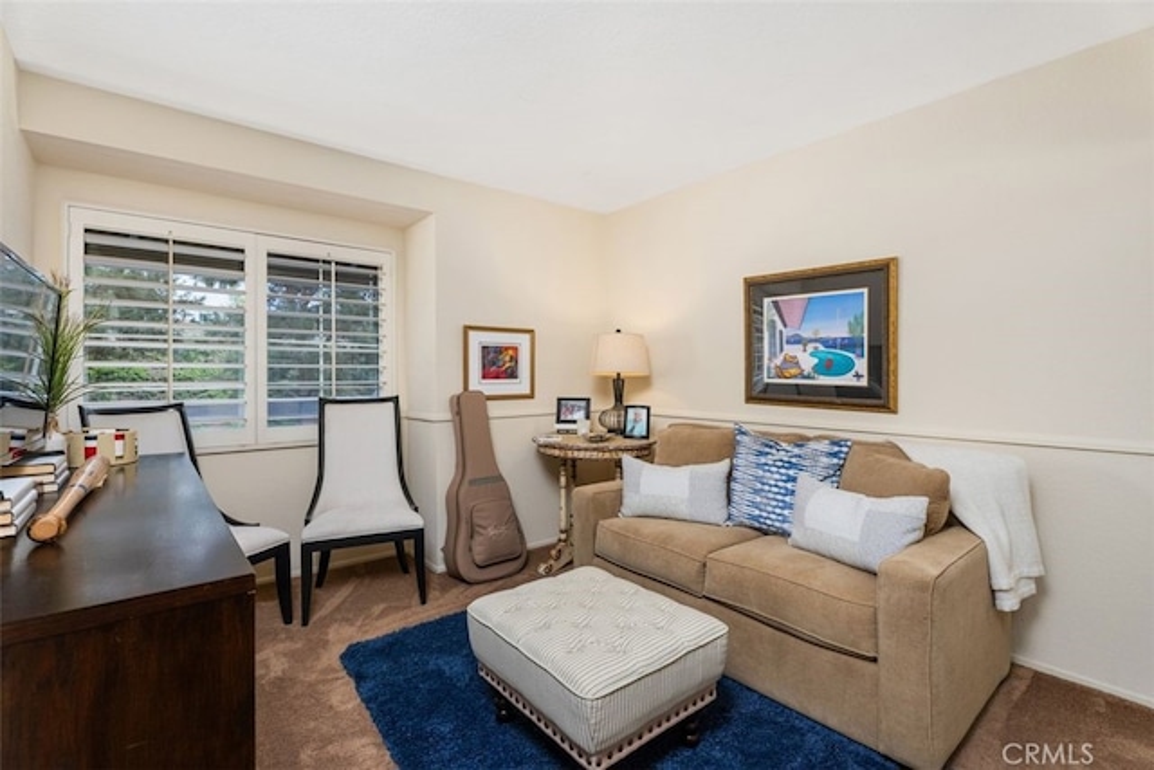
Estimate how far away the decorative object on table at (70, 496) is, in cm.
109.8
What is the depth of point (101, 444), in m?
1.995
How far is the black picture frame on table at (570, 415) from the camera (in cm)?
379.7
